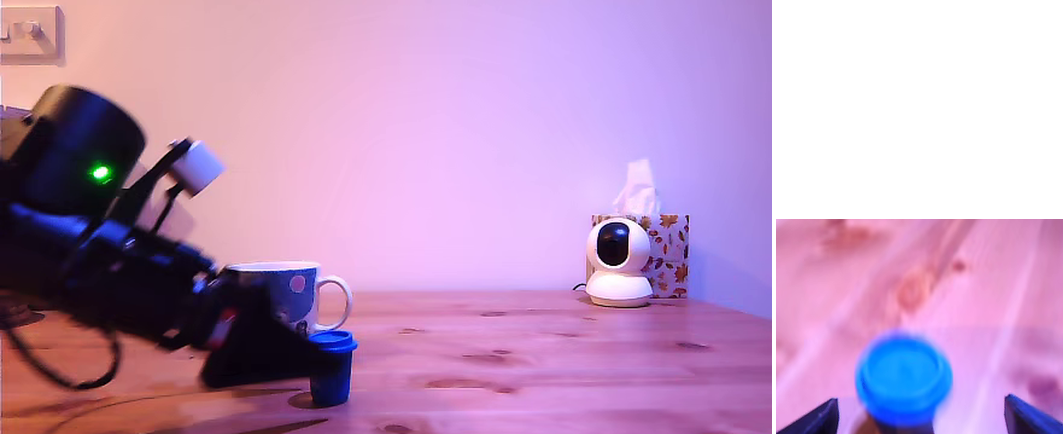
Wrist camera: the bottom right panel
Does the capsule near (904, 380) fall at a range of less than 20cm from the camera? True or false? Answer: True.
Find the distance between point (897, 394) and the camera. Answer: 12.1cm.
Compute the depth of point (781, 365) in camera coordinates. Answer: 17.9cm.
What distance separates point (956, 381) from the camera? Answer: 17.4cm.
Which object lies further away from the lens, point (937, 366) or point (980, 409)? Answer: Point (980, 409).
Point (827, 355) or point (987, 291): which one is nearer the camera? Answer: Point (827, 355).
